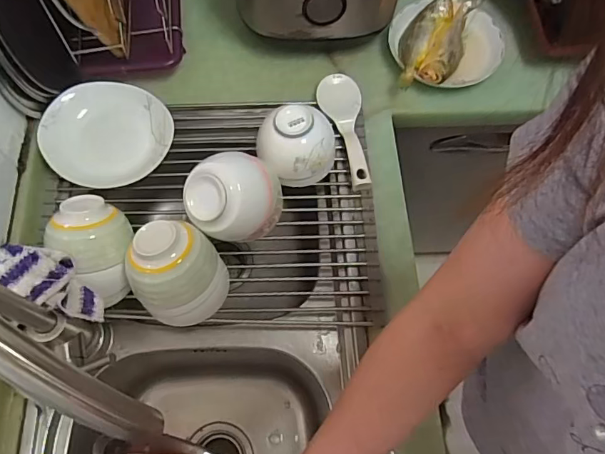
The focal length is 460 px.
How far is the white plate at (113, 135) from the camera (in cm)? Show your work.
Edges: (36, 135), (174, 135)
Physical size ≈ 20.5 cm
Apparent size = 174 - 36 = 138 px
Distance from the camera = focal length × physical size / apparent size = 460 × 20.5 / 138 = 68.3 cm
